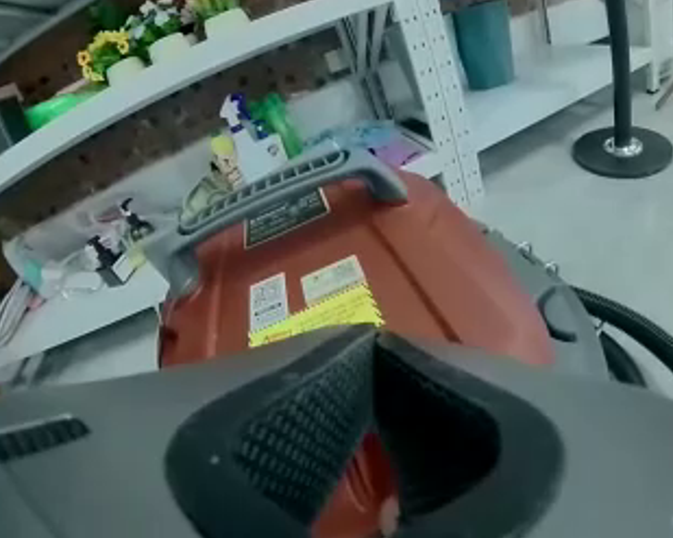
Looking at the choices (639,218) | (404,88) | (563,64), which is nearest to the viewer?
(639,218)

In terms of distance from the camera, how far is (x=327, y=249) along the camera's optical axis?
0.186 meters

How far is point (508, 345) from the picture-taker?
0.439 ft

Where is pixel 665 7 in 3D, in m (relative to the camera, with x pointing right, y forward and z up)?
(1.213, 0.584, 0.871)

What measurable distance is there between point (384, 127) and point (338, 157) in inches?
28.92

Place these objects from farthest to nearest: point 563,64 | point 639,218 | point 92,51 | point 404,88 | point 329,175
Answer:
1. point 404,88
2. point 563,64
3. point 92,51
4. point 639,218
5. point 329,175

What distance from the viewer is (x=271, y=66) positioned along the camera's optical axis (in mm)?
1097

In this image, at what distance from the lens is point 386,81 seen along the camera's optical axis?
3.727 feet

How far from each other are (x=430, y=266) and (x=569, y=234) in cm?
66.1

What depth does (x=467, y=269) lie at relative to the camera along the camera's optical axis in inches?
5.89

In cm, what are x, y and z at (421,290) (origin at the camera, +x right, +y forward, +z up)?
(3.8, 14.8, -1.1)

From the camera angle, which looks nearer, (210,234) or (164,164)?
(210,234)

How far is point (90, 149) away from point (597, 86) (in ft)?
6.185

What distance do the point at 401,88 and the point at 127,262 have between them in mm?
1141

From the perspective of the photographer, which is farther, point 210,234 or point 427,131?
point 427,131

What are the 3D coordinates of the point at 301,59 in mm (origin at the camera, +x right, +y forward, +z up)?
(-158, 1100, 791)

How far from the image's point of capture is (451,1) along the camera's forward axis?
1.013 meters

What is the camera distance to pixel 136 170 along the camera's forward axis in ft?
3.998

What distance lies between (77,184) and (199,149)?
22.28 inches

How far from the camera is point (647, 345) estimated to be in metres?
0.362

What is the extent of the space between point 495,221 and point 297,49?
0.972 meters

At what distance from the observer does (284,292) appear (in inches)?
6.86

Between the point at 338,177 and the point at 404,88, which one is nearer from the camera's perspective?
the point at 338,177
